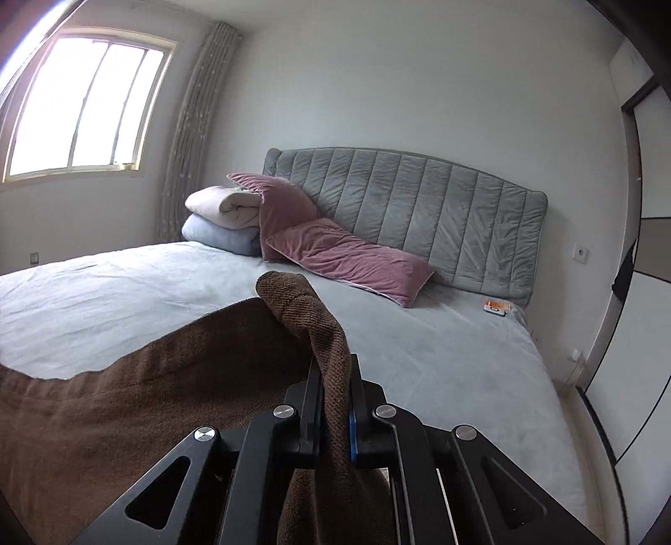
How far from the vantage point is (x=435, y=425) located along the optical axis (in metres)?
0.346

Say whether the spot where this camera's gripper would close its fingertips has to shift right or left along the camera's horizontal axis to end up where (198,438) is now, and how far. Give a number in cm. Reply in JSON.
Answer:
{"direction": "left", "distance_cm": 4.1}

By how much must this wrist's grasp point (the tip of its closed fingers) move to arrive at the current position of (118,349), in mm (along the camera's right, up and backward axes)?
(-402, -64, -213)

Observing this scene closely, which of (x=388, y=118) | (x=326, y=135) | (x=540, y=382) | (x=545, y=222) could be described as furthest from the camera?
(x=326, y=135)

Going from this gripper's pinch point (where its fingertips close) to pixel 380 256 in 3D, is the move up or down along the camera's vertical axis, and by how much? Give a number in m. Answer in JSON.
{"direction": "up", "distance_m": 0.187}

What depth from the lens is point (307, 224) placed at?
47.48 inches

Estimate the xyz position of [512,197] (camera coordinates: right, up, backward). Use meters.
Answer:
(0.854, 0.476, -0.992)

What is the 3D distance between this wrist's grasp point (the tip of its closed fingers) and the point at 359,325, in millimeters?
535

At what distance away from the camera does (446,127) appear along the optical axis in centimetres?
111.3

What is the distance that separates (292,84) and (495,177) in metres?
1.537

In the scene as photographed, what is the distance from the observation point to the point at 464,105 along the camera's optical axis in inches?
40.63

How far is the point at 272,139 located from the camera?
1589 millimetres

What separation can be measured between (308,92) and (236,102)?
76.3cm

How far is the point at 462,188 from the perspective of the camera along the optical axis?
109.7 cm

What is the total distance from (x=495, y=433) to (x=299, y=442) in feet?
1.365

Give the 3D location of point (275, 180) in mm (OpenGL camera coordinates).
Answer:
(-312, 587, -1211)

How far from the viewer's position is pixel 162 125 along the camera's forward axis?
1.471 m

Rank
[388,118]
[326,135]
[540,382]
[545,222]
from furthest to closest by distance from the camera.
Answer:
[326,135] > [388,118] > [545,222] > [540,382]

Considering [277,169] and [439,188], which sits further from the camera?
[277,169]

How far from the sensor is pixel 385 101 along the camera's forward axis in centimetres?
121.7

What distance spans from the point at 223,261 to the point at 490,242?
1190 mm

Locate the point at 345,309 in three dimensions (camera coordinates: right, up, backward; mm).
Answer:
(24, -40, -749)

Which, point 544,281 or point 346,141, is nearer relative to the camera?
point 544,281

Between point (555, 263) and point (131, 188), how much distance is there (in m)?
2.930

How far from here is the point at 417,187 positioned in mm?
1190

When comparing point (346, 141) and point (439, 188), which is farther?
point (346, 141)

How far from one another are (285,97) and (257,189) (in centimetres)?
101.2
